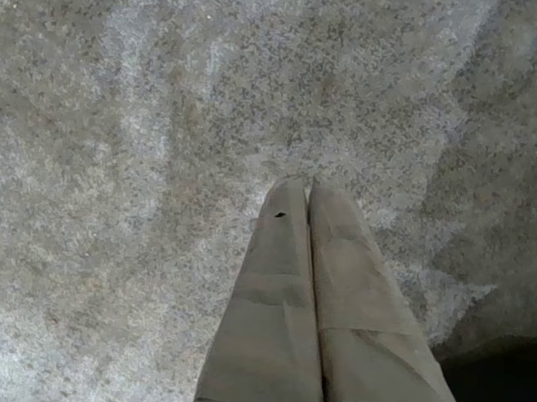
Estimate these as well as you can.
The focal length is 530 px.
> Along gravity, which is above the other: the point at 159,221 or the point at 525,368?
The point at 525,368.
